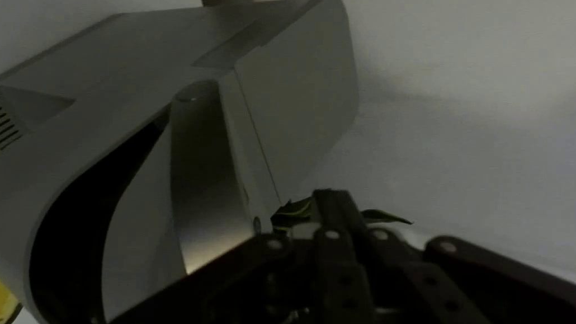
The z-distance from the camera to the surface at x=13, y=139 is 39.5 cm.
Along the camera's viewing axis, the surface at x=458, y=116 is 66.0 cm out.
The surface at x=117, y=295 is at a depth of 18.4 cm.
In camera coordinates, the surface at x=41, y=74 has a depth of 35.4 cm.
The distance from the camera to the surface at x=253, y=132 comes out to 25.1 cm.
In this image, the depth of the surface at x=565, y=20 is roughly 53.0 cm.
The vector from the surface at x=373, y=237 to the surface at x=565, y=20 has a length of 54.5 cm.
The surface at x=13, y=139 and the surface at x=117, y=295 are 29.9 cm apart.
